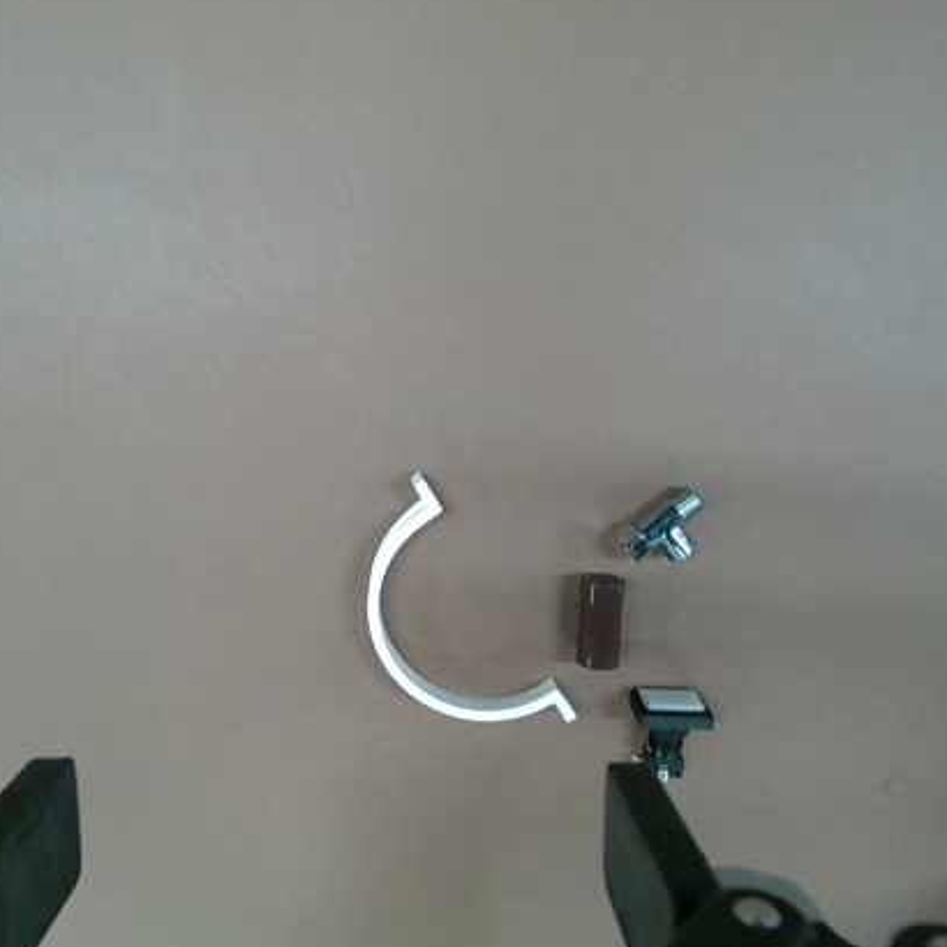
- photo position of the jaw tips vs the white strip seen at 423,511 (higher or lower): lower
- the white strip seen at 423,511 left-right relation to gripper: right
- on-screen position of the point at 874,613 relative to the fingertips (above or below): above
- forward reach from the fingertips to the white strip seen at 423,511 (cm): 43.5
